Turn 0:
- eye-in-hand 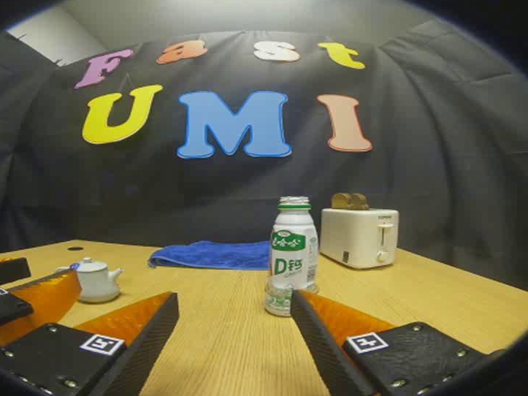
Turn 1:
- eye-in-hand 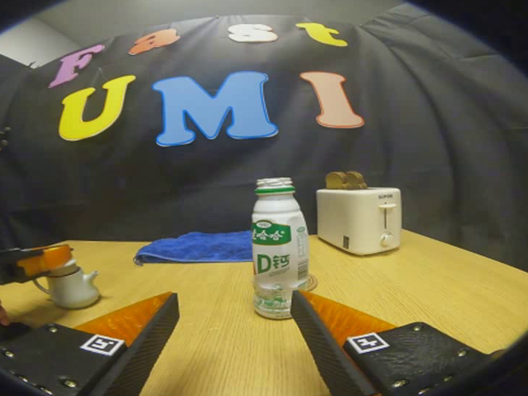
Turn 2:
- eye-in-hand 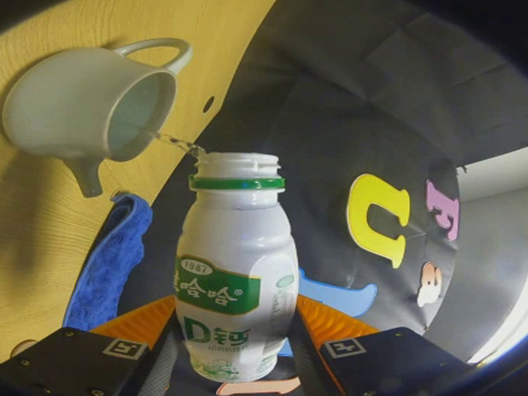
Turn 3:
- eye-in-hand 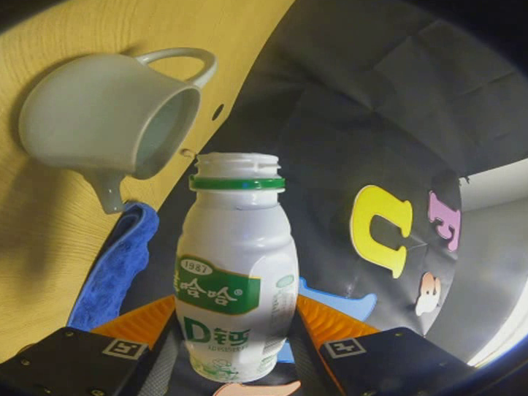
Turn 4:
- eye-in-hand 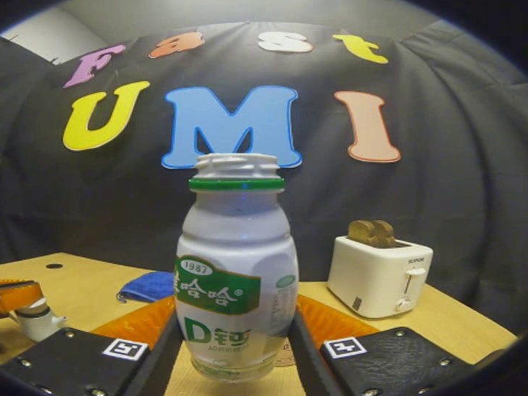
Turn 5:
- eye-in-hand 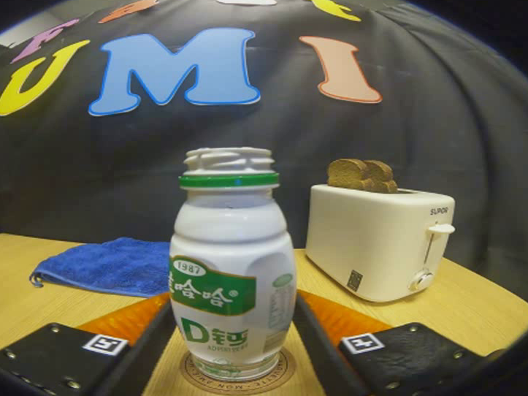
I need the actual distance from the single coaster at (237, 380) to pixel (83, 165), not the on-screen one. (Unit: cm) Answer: About 49.0 centimetres.
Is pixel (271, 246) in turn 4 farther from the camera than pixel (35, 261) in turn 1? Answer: No.
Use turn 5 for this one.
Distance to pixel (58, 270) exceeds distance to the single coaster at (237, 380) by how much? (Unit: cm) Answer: About 9.5 centimetres.
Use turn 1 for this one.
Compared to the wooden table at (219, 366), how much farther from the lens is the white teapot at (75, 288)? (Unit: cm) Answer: About 5.1 centimetres.
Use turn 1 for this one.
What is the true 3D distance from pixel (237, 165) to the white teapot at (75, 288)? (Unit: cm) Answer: About 51.6 centimetres.
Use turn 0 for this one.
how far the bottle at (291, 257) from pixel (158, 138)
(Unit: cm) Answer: About 61.3 centimetres.
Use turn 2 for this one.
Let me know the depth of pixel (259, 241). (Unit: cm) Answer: About 8.6 centimetres.
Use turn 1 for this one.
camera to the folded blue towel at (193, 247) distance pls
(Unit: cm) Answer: About 44.8 centimetres.
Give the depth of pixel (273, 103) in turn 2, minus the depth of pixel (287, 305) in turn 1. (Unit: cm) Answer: 40.6 centimetres.
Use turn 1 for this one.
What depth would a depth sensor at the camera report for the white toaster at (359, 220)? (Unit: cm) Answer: About 40.9 centimetres.
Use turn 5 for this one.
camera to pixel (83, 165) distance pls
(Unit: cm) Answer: About 33.9 centimetres.
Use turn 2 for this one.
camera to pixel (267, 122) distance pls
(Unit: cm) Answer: About 63.3 centimetres.
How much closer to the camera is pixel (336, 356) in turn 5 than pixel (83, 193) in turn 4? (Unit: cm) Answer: 46.3 centimetres.
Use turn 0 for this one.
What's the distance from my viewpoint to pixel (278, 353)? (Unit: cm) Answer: About 16.8 centimetres.
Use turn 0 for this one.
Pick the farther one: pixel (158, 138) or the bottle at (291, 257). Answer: Pixel (158, 138).
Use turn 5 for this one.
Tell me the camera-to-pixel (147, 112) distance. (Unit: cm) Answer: About 34.5 centimetres.
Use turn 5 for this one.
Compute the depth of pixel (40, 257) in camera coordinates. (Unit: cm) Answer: About 23.8 centimetres.
